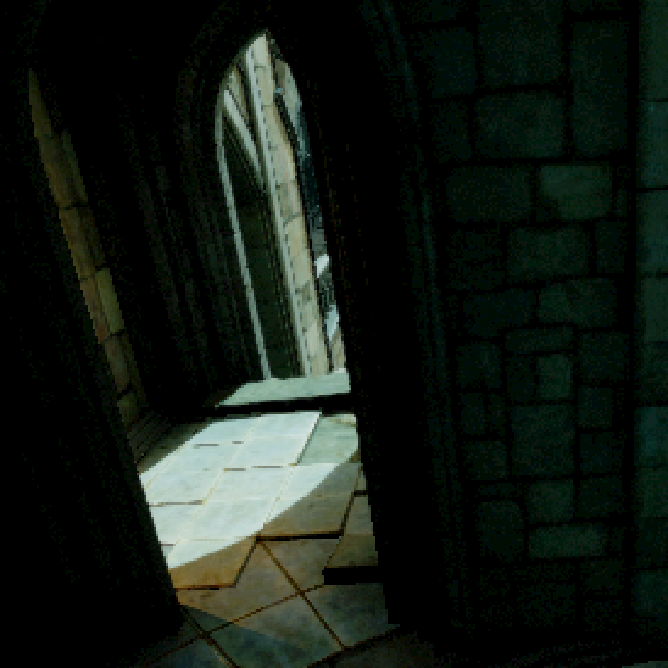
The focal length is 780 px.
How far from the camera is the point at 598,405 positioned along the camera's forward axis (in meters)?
4.61

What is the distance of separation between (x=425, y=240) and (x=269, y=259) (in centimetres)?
1067

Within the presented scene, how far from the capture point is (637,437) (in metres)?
4.54

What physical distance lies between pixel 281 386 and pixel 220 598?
4.82 metres

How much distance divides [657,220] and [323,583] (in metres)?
4.07

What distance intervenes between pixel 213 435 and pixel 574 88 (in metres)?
7.15

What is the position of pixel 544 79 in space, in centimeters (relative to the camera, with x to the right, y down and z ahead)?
(110, -128, 417)

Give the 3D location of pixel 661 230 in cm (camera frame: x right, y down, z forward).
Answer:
(179, -57, 420)

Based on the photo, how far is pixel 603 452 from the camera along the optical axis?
15.3 ft

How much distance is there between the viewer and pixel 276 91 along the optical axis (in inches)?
634

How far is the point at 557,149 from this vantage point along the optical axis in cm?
425

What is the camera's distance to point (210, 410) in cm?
1080

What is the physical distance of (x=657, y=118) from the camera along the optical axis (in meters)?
4.05

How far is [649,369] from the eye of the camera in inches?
174

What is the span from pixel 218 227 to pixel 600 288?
7.50 m

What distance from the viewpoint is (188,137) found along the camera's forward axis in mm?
10851

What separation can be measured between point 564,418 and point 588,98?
1780 millimetres

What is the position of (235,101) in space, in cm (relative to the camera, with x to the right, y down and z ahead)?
(-143, -355, 1379)
